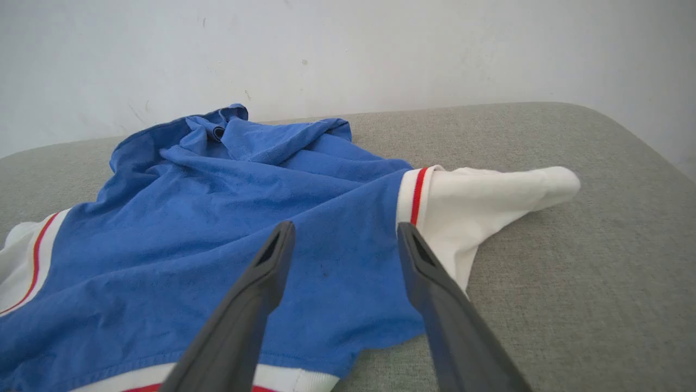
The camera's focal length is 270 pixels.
Q1. Need depth of pixel <360, 349> from the camera. (Unit: inches)
A1. 6.0 in

Q2. How far are pixel <643, 83> and pixel <523, 158> from each other? (Unit: inches)
A2. 14.7 in

Q3. Which one is closer to the lens, pixel <140, 214> or pixel <550, 326>, in this image?
A3. pixel <550, 326>

